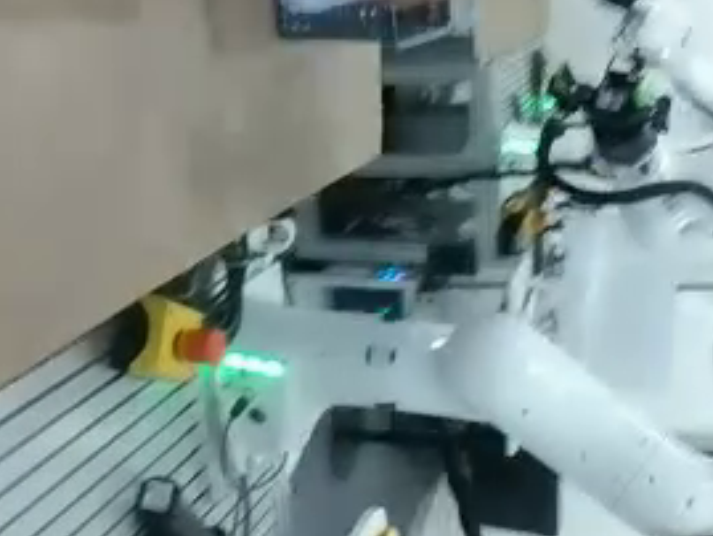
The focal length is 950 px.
Seen from the camera, of the spot at pixel <597, 439> and the spot at pixel <163, 14> the further one is the spot at pixel <597, 439>.
Relative to the camera, the spot at pixel <343, 439> is deeper than the spot at pixel <229, 70> by 3.199 meters.
The spot at pixel <54, 62> sits 0.613 meters from the camera.
The spot at pixel <478, 99> sits 2.904 meters from the camera.
Seen from the camera, the spot at pixel <711, 534> lies at a depth of 0.944 meters.
